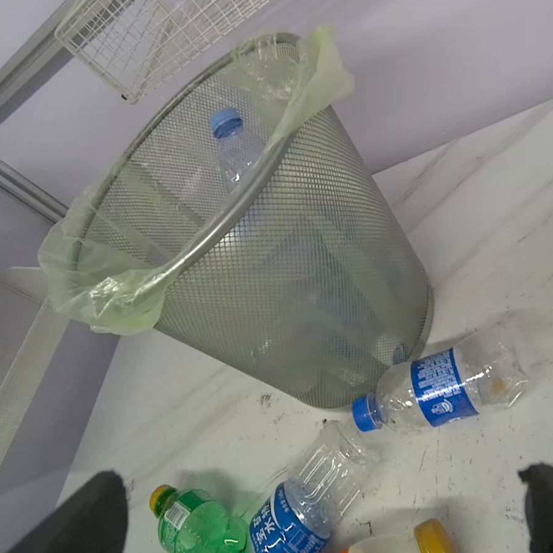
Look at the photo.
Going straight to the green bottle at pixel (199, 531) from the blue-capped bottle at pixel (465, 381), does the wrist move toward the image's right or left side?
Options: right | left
left
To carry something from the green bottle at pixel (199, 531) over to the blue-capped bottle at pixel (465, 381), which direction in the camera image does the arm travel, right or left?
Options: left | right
right
